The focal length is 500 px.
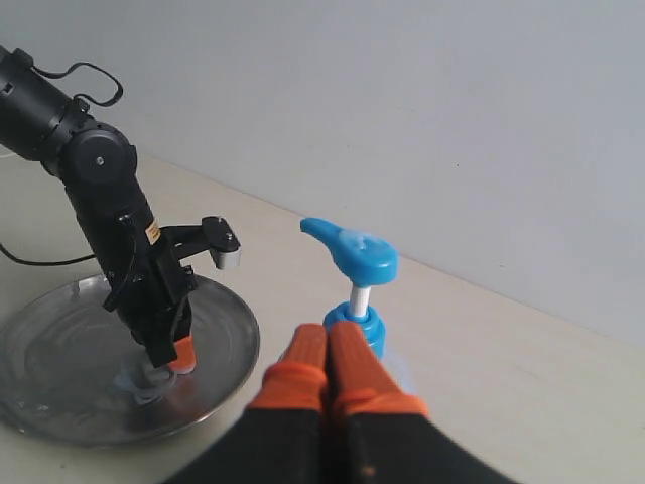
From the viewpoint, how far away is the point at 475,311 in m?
0.67

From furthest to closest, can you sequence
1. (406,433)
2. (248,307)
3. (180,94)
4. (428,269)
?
(180,94), (428,269), (248,307), (406,433)

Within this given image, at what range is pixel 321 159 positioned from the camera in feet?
2.56

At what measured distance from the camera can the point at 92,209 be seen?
36.9 centimetres

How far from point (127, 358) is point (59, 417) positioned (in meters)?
0.09

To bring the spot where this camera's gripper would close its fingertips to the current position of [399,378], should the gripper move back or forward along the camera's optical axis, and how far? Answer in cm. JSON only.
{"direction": "forward", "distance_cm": 16.4}

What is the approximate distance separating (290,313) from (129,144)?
0.31 m

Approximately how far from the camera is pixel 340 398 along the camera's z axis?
0.293 ft

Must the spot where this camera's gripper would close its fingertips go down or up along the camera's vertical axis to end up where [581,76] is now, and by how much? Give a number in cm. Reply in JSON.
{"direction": "up", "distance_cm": 19.6}

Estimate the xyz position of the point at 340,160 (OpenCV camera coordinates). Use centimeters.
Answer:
(3.0, -9.6, 76.4)

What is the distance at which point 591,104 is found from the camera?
0.56 m

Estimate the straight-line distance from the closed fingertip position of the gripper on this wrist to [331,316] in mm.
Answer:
149

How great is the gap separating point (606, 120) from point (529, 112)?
81 mm

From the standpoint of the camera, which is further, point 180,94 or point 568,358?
point 180,94

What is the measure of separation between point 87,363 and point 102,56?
670 millimetres

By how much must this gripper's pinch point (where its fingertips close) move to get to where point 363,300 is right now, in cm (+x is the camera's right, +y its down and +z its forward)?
(2.1, 0.7, 13.6)

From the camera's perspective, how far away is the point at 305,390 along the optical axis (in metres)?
0.09

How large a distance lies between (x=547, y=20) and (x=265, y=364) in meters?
0.49

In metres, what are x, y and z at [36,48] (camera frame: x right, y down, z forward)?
(-0.596, -0.366, 1.054)

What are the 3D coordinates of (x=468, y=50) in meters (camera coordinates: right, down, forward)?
(0.179, -0.209, 0.608)

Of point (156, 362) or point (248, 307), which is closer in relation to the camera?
point (156, 362)

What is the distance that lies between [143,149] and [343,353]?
98.3cm

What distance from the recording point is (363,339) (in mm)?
104

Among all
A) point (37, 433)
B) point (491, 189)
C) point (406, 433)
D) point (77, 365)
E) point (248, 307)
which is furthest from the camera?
point (491, 189)

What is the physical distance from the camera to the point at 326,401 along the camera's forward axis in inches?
3.95

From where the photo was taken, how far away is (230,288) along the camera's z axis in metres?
0.64

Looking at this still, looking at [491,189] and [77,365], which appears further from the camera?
[491,189]
